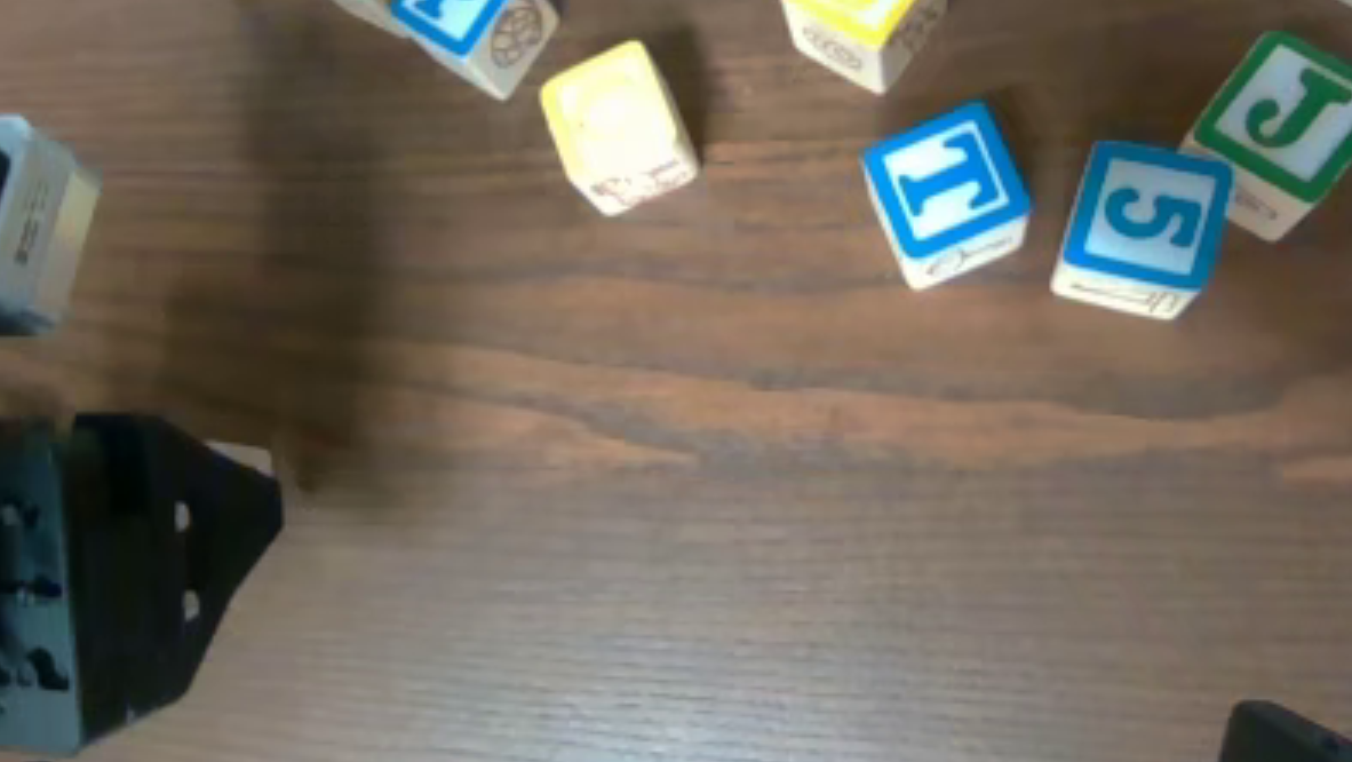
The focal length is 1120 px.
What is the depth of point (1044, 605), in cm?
26.9
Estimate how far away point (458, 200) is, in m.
0.326
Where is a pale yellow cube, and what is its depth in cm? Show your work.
Position in the image: (622, 121)
Edges: (588, 60), (646, 200)
Span in pixels = sqrt((646 - 588)^2 + (200 - 60)^2) = 152 px
Physical span ≈ 3.9 cm
Distance from the camera = focal length * physical span / span in pixels = 1120 * 3.9 / 152 = 28.7 cm
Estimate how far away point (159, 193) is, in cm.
35.7
